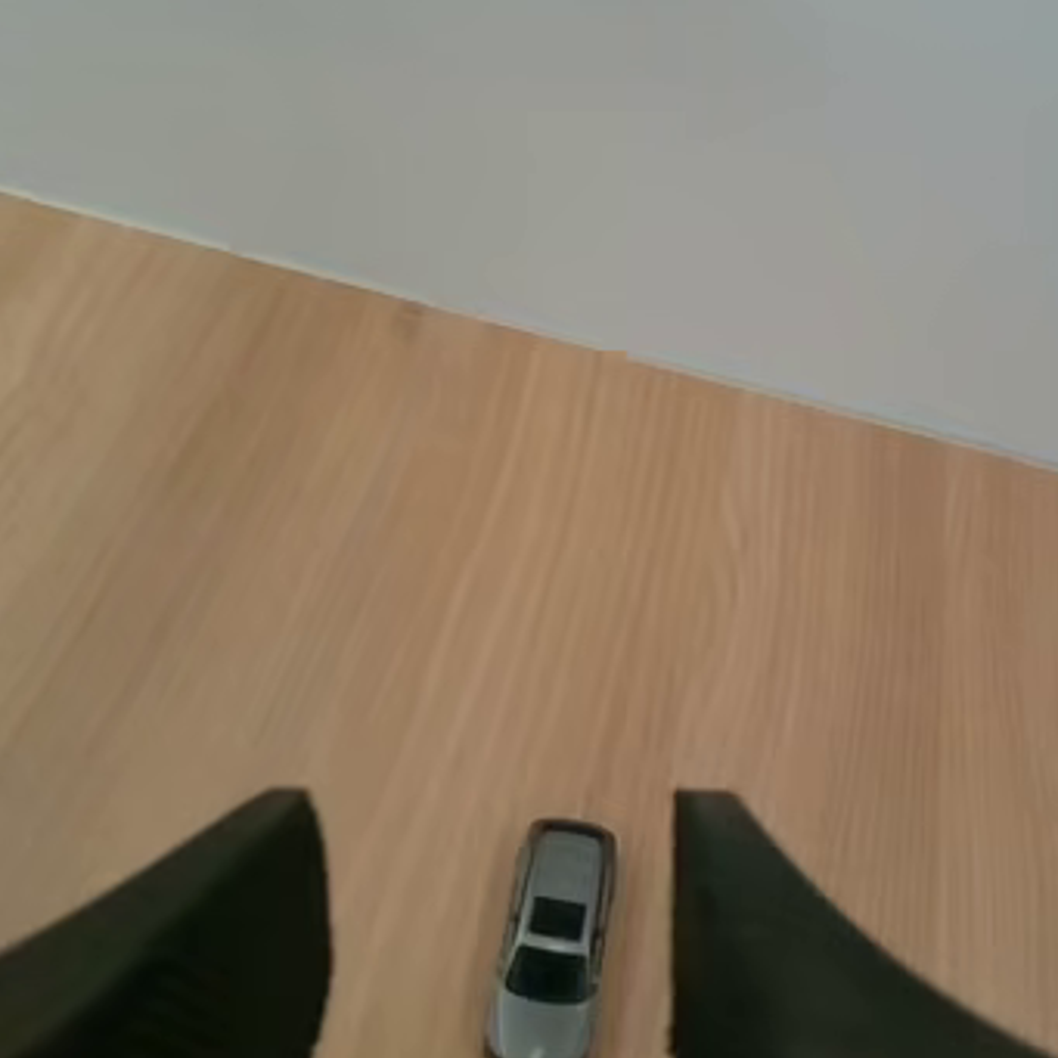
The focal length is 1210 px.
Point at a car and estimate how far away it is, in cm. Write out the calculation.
Pixel: (569, 864)
Endpoints: (503, 942), (604, 959)
Span in pixels = √((604 - 503)² + (959 - 942)²) = 102 px
Actual span ≈ 2.6 cm
Distance from the camera = focal length × actual span / span in pixels = 1210 × 2.6 / 102 = 30.8 cm
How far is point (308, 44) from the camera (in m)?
0.389
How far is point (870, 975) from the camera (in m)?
0.077
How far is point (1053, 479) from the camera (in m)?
0.464
